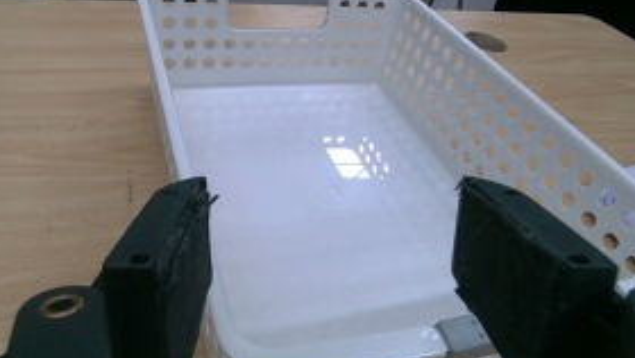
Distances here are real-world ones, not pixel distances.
How much distance lies between the spot at pixel (x=350, y=275) and the spot at pixel (x=434, y=300), point to point? No need to be exact.
5 cm.
Is it the spot at pixel (x=350, y=275) or the spot at pixel (x=525, y=21) that's closer to the camera?
The spot at pixel (x=350, y=275).
From where this photo was taken, how far away is the spot at pixel (x=205, y=80)? No need to be exact.
38 cm.
farther from camera: the spot at pixel (x=434, y=300) or the spot at pixel (x=23, y=94)?
The spot at pixel (x=23, y=94).
